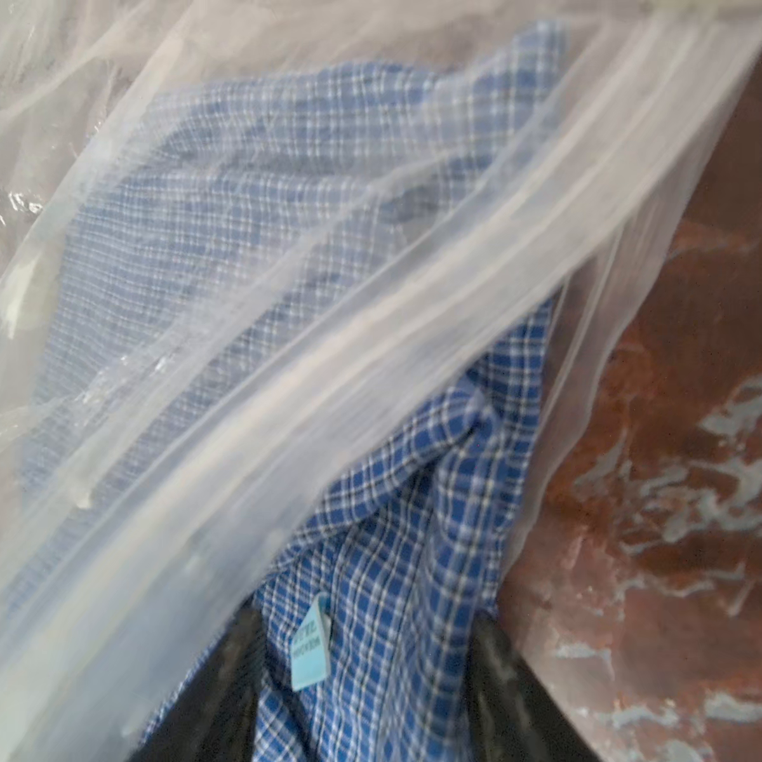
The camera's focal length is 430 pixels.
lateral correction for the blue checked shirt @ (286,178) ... Left
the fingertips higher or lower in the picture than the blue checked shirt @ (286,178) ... Lower
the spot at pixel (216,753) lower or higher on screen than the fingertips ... Lower
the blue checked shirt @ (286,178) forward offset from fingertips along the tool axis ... 7.3 centimetres
